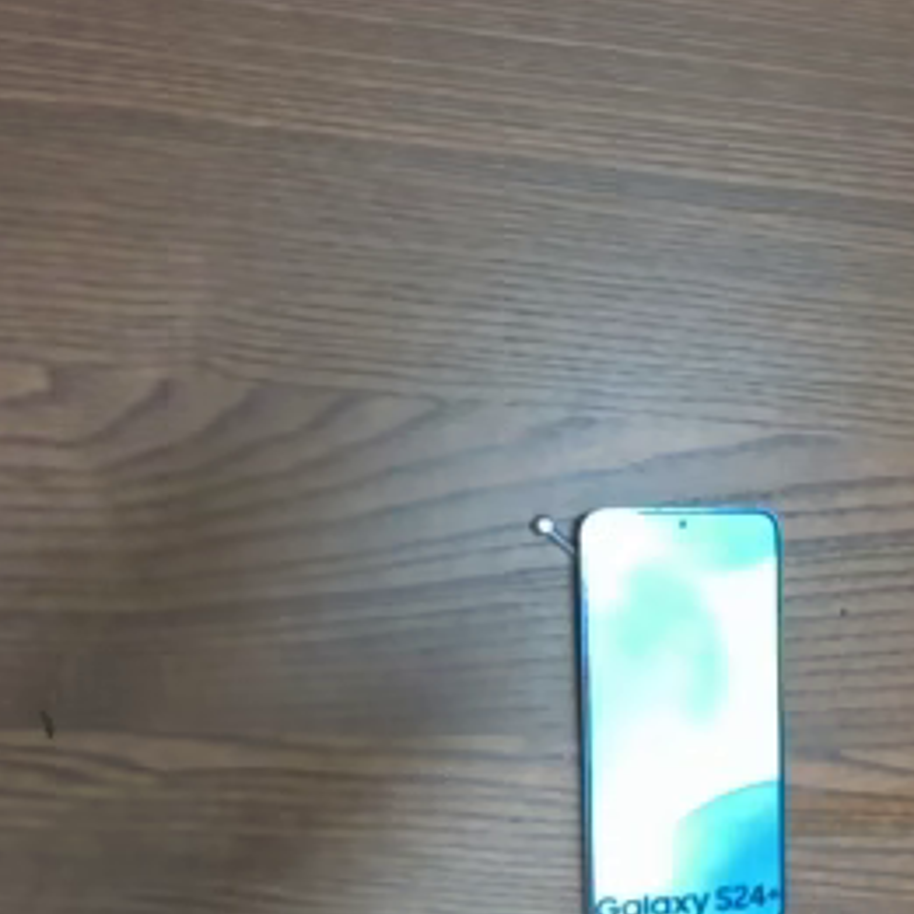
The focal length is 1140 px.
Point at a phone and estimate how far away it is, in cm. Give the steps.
Pixel: (674, 562)
Edges: (581, 725), (777, 722)
Apparent size = sqrt((777 - 581)**2 + (725 - 722)**2) = 196 px
True size ~ 7.3 cm
Distance = focal length * true size / apparent size = 1140 * 7.3 / 196 = 42.5 cm
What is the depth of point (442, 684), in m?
0.408
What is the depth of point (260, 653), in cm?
39.5
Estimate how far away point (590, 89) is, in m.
0.413
